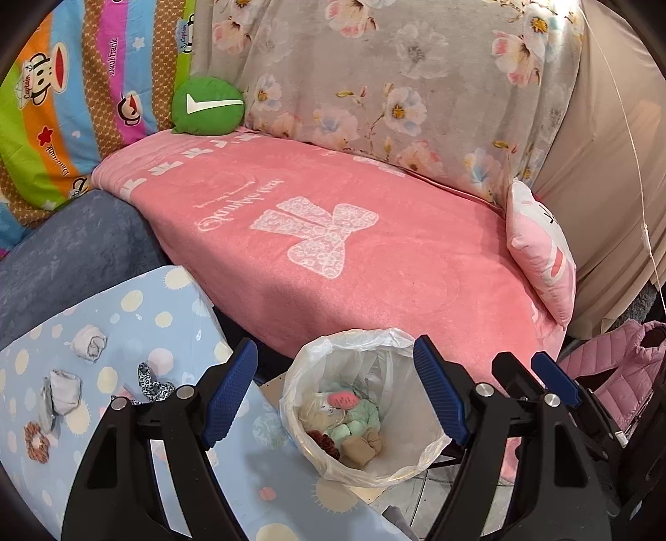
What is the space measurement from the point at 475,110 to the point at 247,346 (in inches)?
35.76

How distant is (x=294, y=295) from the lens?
0.436m

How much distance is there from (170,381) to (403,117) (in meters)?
0.953

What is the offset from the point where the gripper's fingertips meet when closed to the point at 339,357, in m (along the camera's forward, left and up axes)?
(0.274, -0.010, -0.109)

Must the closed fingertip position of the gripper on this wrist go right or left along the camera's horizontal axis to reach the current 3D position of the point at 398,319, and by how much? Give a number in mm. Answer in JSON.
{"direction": "right", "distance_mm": 106}

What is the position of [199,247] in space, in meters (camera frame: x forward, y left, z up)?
(0.484, 0.282, 0.046)

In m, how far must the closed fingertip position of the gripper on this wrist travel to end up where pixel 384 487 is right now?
0.263

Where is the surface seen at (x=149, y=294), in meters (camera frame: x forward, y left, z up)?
(0.384, 0.341, -0.045)

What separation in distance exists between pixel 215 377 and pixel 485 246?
0.720 meters

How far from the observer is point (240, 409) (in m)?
0.288

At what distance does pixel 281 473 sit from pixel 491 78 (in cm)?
106.7

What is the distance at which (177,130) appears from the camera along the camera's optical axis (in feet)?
2.854

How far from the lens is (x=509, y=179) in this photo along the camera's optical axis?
0.687 m

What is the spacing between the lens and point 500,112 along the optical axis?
58.4 cm

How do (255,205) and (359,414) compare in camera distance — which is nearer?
(359,414)

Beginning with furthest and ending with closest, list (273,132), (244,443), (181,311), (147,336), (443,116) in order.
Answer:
(273,132) → (443,116) → (181,311) → (147,336) → (244,443)

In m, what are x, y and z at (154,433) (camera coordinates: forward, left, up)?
(0.060, 0.064, -0.058)

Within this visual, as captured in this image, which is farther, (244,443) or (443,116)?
(443,116)

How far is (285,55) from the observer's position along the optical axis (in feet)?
2.353

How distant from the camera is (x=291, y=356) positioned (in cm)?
53.9

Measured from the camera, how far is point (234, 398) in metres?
0.089

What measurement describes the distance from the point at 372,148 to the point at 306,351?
2.672ft

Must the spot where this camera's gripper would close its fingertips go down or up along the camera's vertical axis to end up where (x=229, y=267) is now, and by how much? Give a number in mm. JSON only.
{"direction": "up", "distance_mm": 39}

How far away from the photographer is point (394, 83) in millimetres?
675

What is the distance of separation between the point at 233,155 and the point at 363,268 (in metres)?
0.633

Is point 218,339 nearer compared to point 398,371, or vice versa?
point 218,339

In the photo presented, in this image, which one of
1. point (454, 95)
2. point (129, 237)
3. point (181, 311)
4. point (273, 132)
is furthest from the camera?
point (273, 132)
